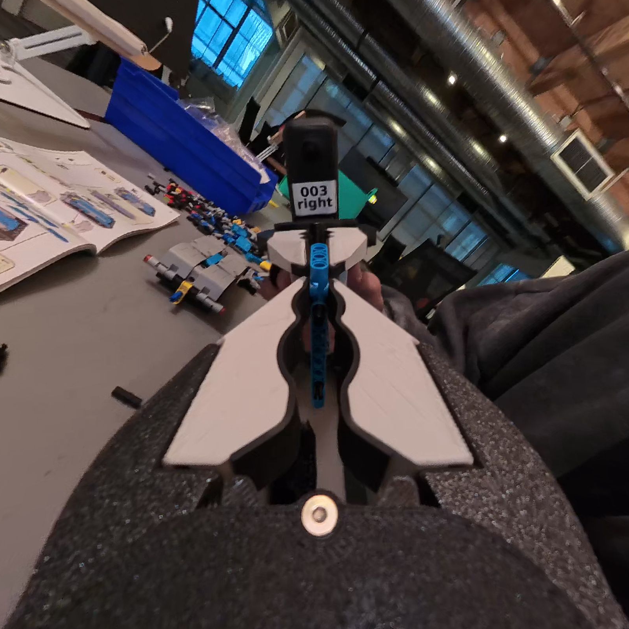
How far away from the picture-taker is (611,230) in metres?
3.582

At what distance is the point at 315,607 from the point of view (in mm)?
43

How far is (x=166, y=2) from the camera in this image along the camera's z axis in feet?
1.491

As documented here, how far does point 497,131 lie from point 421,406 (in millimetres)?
5731

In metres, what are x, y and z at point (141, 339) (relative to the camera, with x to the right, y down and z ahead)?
(-0.122, 0.018, 0.228)

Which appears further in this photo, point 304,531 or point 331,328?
point 331,328

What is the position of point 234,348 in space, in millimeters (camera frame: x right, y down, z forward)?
(-23, 10, 93)

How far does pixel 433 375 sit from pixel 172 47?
2.119ft

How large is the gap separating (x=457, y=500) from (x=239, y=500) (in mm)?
39

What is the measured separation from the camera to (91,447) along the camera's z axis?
0.155 m

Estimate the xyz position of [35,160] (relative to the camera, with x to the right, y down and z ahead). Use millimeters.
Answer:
(-249, -137, 289)

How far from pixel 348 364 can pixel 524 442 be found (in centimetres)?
5.1

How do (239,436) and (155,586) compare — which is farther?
(239,436)

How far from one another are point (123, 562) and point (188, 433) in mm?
25

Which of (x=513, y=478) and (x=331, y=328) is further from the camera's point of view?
(x=331, y=328)

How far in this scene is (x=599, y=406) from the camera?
248 mm

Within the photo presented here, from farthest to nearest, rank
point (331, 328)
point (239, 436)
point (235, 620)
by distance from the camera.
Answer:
point (331, 328) → point (239, 436) → point (235, 620)

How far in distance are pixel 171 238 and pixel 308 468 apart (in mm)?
302

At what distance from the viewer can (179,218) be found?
1.455ft

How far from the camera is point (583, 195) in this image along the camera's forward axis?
3.349m

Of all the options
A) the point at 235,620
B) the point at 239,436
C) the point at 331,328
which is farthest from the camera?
the point at 331,328

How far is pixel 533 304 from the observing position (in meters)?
0.343

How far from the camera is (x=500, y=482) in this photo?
5.9 centimetres
